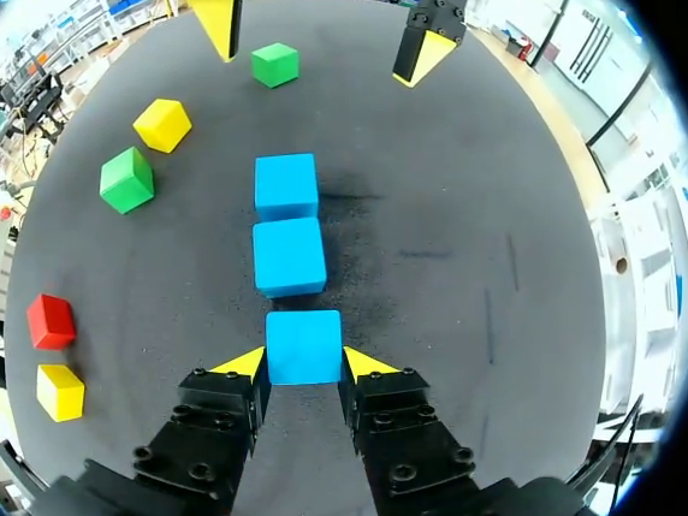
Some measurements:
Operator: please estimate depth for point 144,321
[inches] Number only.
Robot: 4.4
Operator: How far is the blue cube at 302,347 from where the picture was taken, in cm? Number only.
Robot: 9.4
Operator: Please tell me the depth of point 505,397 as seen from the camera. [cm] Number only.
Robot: 12.5
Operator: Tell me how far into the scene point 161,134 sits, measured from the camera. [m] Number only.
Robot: 0.131
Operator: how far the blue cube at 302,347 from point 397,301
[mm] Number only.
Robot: 63
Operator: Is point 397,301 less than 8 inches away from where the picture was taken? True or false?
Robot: true
